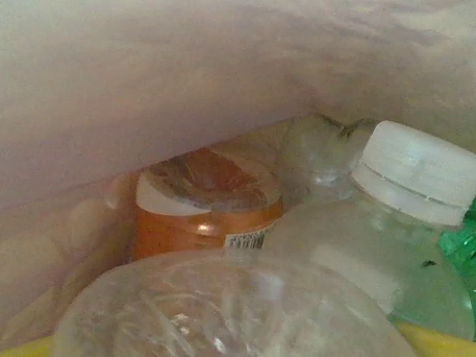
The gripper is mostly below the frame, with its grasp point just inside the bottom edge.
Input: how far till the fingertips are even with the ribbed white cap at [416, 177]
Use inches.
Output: 0.6 inches.
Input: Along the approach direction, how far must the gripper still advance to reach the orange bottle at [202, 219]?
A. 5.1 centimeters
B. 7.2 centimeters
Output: A.
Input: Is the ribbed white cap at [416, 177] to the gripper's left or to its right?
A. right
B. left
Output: A.
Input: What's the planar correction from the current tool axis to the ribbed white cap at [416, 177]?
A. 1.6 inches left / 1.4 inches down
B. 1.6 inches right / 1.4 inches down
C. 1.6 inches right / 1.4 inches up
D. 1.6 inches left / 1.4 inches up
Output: C.
